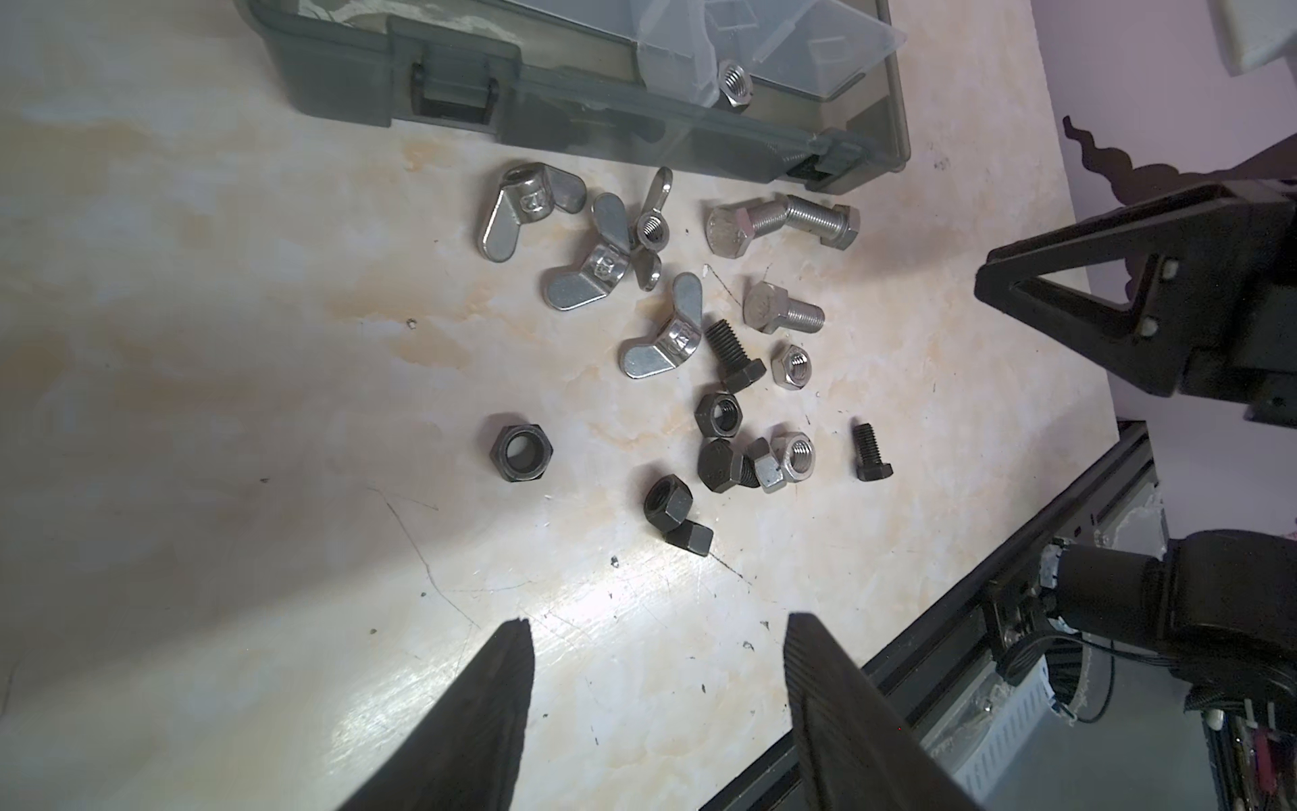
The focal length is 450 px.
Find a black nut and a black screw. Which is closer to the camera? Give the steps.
Black nut: at (520, 451), depth ≈ 17.9 cm
Black screw: at (745, 370), depth ≈ 21.9 cm
Comparison: 17.9 < 21.9
Closer: black nut
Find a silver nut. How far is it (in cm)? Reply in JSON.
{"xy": [790, 364], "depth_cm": 26.2}
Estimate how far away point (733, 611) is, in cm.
22.9
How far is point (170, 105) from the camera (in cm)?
14.0
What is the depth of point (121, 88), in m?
0.135
